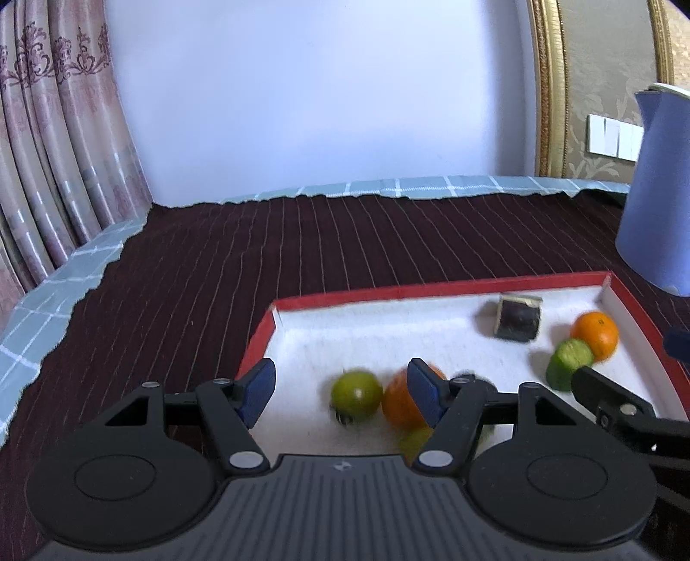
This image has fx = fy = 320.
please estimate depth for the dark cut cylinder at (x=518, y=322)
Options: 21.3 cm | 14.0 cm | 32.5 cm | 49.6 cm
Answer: 21.3 cm
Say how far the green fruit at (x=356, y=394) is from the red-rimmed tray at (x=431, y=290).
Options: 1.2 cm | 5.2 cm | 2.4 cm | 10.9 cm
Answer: 10.9 cm
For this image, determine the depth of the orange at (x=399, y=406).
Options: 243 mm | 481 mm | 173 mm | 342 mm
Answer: 173 mm
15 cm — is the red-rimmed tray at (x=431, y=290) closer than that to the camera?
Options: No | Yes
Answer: No
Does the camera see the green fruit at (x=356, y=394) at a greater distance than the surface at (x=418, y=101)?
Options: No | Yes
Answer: No
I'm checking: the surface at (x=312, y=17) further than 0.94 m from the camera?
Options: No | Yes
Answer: No
